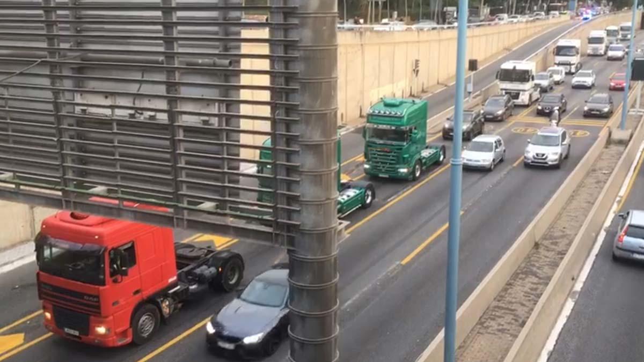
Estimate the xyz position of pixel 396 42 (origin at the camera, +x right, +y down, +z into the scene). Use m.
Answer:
(5.80, -10.77, 49.09)

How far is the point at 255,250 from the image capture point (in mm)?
20234

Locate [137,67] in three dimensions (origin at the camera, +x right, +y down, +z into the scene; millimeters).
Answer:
(-2301, -1416, 7887)

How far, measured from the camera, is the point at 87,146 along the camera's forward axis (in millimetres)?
8781

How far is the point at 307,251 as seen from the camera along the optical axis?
6.66 meters

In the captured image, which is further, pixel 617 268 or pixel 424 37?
pixel 424 37

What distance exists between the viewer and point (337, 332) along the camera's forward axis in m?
6.95

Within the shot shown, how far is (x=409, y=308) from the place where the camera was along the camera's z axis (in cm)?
1584

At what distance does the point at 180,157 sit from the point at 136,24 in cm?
169

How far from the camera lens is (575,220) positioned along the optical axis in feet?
72.8

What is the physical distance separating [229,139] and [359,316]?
877 cm

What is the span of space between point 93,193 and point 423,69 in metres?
49.5

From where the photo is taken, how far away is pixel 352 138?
125ft

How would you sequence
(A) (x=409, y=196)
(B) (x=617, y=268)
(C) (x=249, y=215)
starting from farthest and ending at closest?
(A) (x=409, y=196) → (B) (x=617, y=268) → (C) (x=249, y=215)

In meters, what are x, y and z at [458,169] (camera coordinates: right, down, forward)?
(2.12, -0.18, 9.84)

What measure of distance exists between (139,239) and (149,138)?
571cm

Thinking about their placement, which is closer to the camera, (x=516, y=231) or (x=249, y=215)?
(x=249, y=215)

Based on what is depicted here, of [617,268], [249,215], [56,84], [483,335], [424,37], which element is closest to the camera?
[249,215]

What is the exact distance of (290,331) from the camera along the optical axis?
6.86 meters

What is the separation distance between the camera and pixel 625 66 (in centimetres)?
6581

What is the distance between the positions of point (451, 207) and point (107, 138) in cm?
533

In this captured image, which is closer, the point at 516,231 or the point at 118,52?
the point at 118,52

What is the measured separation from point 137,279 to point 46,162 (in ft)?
16.4
